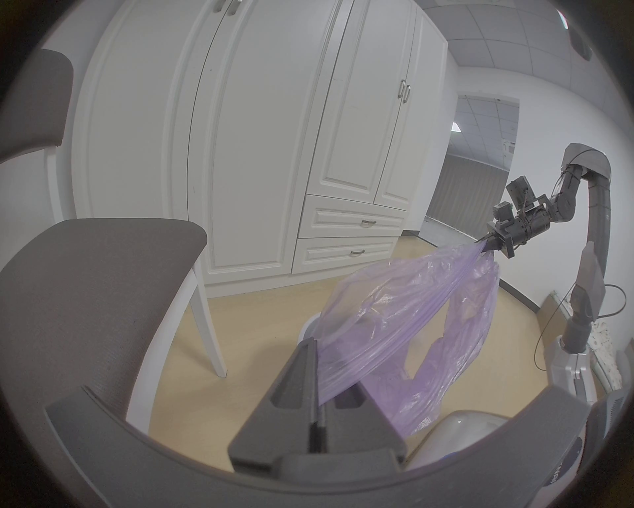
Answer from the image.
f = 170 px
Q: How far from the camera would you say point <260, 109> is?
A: 15.6 inches
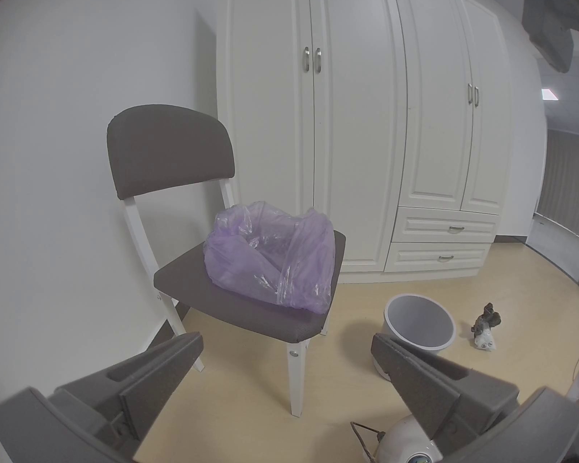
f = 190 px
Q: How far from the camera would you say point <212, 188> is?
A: 42.0 inches
